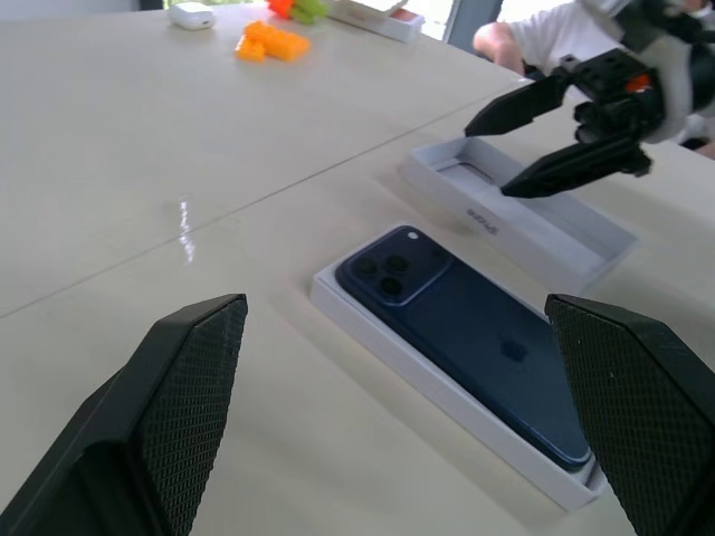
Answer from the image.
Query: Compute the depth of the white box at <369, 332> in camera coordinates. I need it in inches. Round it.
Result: 9 in or so.
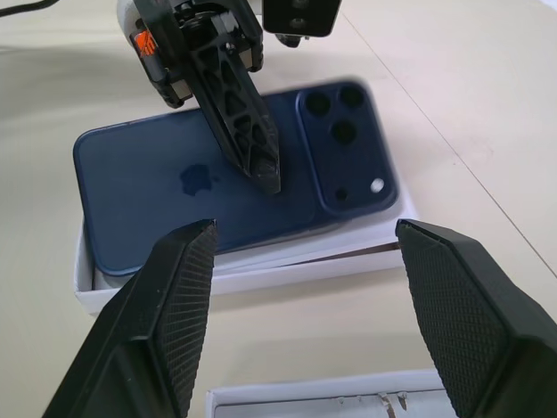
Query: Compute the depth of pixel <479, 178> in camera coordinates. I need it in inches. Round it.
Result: 10 in or so.
